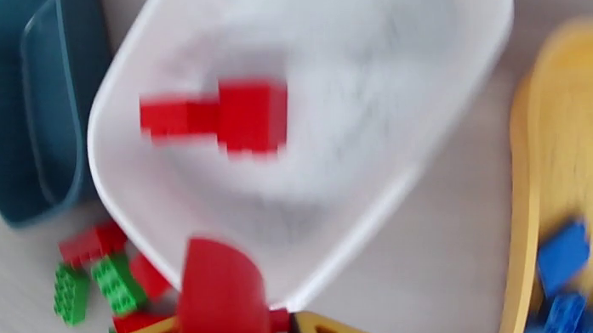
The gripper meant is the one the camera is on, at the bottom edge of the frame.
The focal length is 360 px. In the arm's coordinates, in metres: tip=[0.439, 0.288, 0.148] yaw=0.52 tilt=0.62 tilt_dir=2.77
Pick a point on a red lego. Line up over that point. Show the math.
Red lego: at (102, 240)
Where the gripper would land: (319, 262)
Offset right in the picture ≈ -0.175 m
Offset up in the picture ≈ -0.021 m (as if seen from straight overhead; perspective puts the point's pixel above the landing spot)
Picture right, in the arm's axes = (cos(yaw), sin(yaw)) = (cos(0.52), sin(0.52)) = (0.868, 0.497)
Picture up, in the arm's axes = (-sin(yaw), cos(yaw)) = (-0.497, 0.868)
Move = offset right * picture right + offset up * picture up = -0.175 * (0.868, 0.497) + (-0.021) * (-0.497, 0.868) = (-0.141, -0.105) m
Target = tip + move = (0.439, 0.288) + (-0.141, -0.105) = (0.298, 0.183) m
Distance to move = sqrt((-0.141)^2 + (-0.105)^2) = 0.176 m
Lined up to begin with (within 0.02 m)? 0.176 >= 0.02, so no
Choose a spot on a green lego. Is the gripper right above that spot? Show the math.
Green lego: at (71, 282)
Where the gripper would land: (319, 262)
Offset right in the picture ≈ -0.242 m
Offset up in the picture ≈ -0.077 m
Picture right, in the arm's axes = (cos(yaw), sin(yaw)) = (cos(0.52), sin(0.52)) = (0.868, 0.497)
Picture up, in the arm's axes = (-sin(yaw), cos(yaw)) = (-0.497, 0.868)
Move = offset right * picture right + offset up * picture up = -0.242 * (0.868, 0.497) + (-0.077) * (-0.497, 0.868) = (-0.172, -0.187) m
Target = tip + move = (0.439, 0.288) + (-0.172, -0.187) = (0.267, 0.101) m
Distance to move = sqrt((-0.172)^2 + (-0.187)^2) = 0.254 m
Lined up (within 0.02 m)? 0.254 >= 0.02, so no
